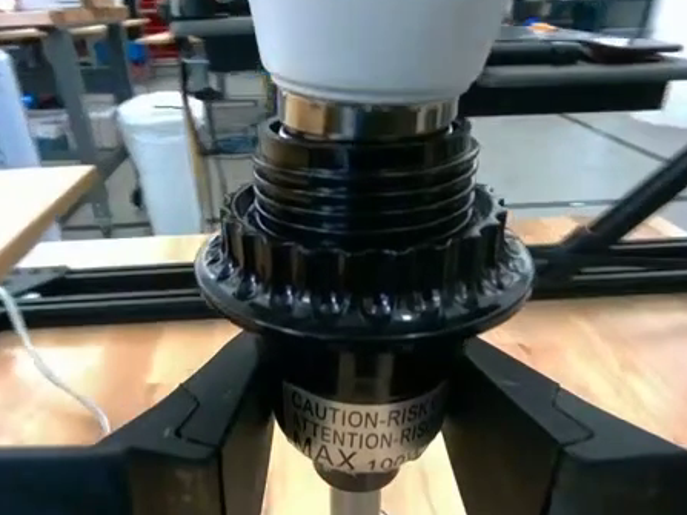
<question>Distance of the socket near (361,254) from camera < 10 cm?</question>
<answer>yes</answer>
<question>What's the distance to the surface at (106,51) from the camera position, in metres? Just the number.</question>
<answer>2.383</answer>
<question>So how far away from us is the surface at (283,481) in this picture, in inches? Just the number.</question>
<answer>11.5</answer>
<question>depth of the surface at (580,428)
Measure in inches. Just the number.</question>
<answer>2.6</answer>
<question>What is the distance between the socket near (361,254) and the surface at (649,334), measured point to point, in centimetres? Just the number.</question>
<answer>43.8</answer>
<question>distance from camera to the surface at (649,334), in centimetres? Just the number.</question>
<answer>42.3</answer>
